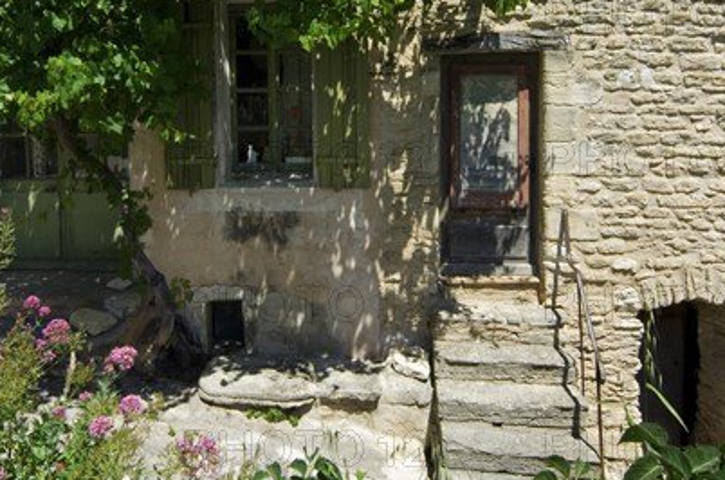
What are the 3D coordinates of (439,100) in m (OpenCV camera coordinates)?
(0.66, -1.20, 5.56)

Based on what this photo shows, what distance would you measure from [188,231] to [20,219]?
223cm

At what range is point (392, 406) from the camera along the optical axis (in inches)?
204

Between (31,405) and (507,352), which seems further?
(507,352)

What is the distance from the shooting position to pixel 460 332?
5536mm

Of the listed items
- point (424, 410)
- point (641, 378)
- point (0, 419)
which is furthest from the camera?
point (641, 378)

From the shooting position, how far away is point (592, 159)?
18.4ft

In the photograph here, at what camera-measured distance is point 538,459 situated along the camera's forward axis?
4.43 m

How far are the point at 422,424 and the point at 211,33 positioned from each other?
362 cm

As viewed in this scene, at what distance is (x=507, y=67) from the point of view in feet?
18.8

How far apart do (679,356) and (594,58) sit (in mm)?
3351

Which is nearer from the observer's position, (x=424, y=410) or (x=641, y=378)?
(x=424, y=410)

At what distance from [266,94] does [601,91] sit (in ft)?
9.49

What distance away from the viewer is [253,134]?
581 centimetres

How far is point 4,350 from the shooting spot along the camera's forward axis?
119 inches

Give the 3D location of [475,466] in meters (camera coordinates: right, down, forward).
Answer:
(0.76, 1.52, 4.49)

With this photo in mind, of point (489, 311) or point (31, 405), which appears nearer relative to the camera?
point (31, 405)

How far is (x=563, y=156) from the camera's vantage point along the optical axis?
5.61 m

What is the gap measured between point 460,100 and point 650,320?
8.28 ft

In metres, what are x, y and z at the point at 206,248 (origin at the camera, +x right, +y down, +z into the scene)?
(-1.35, 0.07, 5.69)

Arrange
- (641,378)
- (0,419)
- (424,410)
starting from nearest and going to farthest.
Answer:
(0,419)
(424,410)
(641,378)

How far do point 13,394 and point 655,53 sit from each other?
5.27m

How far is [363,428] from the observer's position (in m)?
5.15
